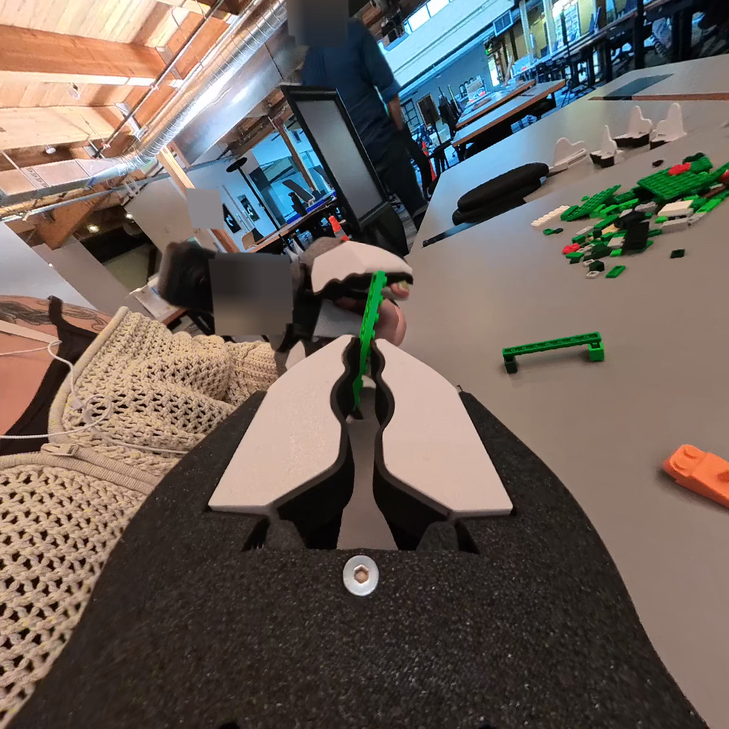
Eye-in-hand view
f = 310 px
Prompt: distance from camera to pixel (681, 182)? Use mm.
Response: 306 mm.

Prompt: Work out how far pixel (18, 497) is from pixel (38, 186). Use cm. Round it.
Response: 553 cm.

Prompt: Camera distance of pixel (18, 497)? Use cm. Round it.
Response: 19 cm.

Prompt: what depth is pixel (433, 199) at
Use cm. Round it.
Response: 110 cm.

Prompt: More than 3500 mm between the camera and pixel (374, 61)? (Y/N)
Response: N.

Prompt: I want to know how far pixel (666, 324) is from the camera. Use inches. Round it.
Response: 8 in.

